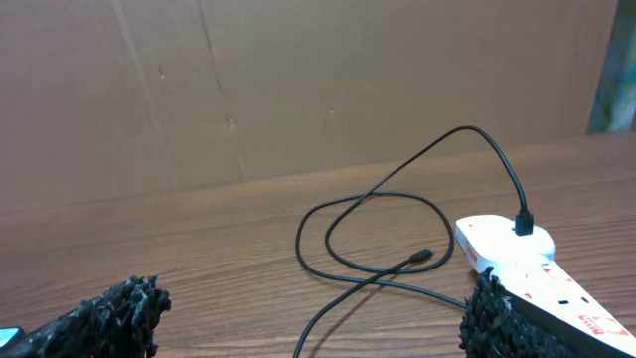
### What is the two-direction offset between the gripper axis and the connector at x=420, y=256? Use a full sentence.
In the gripper's own frame, pointing the fingers straight at the connector at x=420, y=256 calls for a shift of 118 millimetres to the right and 160 millimetres down.

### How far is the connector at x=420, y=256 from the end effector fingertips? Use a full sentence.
The gap between the jaw tips and the connector at x=420, y=256 is about 299 millimetres.

